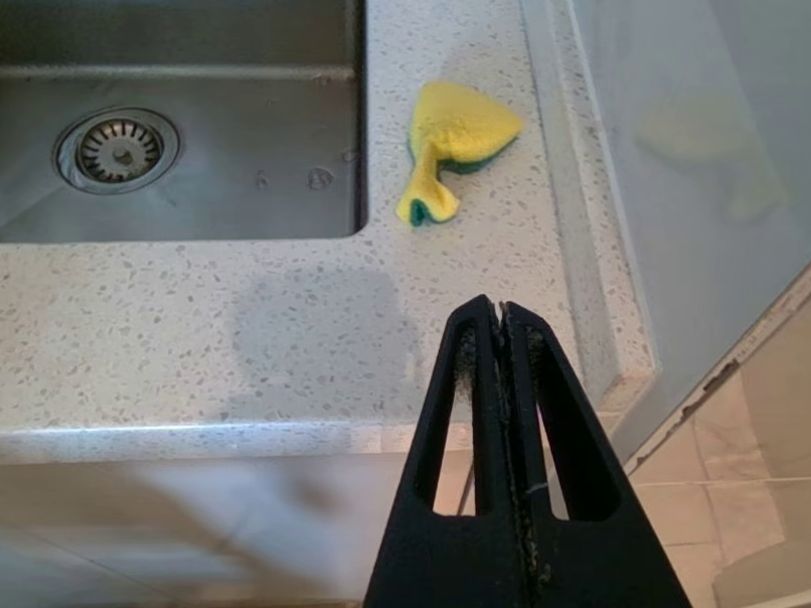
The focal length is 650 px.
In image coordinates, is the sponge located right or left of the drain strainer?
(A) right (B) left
(A) right

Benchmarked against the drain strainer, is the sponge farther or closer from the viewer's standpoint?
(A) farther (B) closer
(B) closer

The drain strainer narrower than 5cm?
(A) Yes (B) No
(B) No

